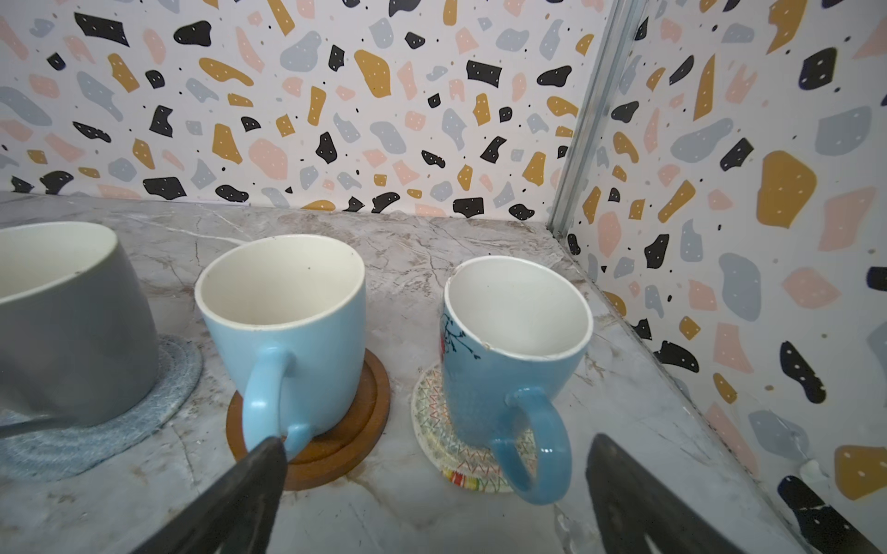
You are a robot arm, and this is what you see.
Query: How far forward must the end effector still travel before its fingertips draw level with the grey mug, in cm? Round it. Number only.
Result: 7
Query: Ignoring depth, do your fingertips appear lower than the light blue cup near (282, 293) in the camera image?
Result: yes
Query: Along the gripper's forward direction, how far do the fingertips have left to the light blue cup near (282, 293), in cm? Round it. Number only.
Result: 12
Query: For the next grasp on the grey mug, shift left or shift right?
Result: left
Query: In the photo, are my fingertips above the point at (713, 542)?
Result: yes
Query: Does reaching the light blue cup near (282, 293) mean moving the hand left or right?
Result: left
